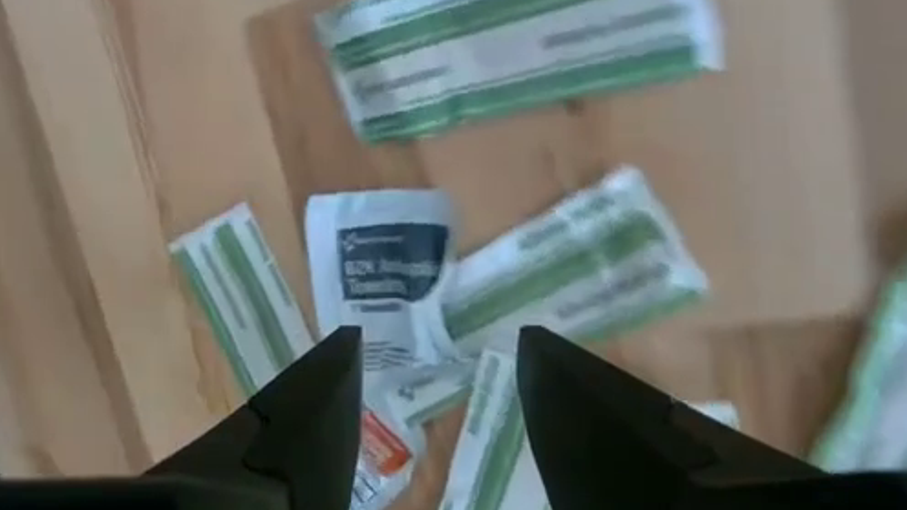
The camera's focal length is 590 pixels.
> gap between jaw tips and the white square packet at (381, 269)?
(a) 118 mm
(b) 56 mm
b
